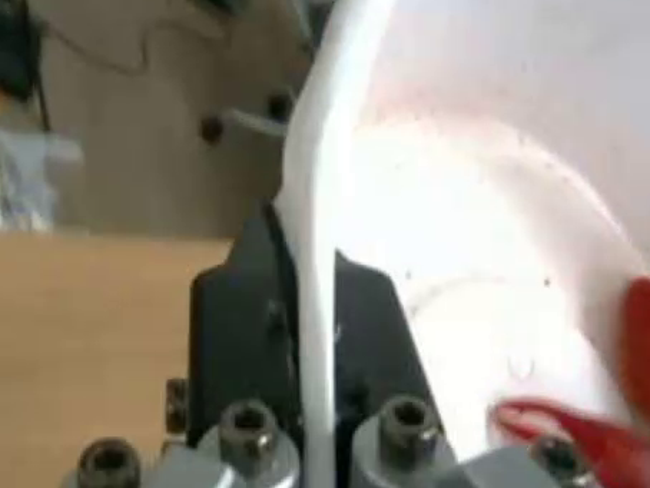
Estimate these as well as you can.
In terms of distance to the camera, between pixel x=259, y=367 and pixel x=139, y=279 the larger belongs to pixel x=139, y=279.
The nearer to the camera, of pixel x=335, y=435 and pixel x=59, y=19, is pixel x=335, y=435.
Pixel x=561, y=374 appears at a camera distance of 8.8 inches.
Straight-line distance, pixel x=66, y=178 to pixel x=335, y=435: 74.6 inches.
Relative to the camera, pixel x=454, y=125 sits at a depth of 9.0 inches.
